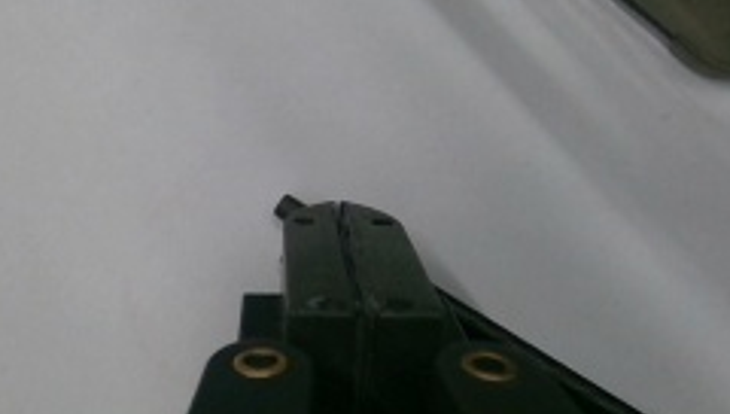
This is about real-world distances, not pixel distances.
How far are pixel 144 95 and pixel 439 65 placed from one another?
0.057 metres

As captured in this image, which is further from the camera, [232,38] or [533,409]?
[232,38]

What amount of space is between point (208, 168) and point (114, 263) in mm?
24

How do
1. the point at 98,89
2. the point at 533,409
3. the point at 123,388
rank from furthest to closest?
the point at 98,89 > the point at 123,388 > the point at 533,409

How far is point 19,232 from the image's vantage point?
11.2cm

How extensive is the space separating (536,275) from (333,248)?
1.78 inches

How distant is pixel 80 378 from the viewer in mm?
103

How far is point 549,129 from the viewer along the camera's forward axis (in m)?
0.127

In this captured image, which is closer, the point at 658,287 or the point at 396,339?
the point at 396,339

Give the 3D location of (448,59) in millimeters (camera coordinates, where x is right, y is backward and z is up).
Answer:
(16, -131, 29)

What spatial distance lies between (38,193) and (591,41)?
109 mm

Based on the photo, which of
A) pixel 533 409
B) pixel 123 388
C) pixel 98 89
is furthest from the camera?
pixel 98 89

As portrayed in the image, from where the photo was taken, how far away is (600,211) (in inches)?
4.77

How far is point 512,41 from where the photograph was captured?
5.26 inches

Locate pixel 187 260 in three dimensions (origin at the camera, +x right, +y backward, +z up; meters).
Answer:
(-0.031, -0.112, -0.009)

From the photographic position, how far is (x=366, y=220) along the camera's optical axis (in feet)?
0.300

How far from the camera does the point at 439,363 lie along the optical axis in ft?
0.228

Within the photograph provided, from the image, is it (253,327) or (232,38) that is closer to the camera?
(253,327)

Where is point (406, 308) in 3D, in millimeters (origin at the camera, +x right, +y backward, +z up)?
(4, -73, -11)

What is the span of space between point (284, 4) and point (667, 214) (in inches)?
3.20

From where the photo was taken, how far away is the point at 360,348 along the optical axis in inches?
2.85

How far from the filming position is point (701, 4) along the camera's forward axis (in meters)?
0.124

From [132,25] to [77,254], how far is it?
0.049 meters
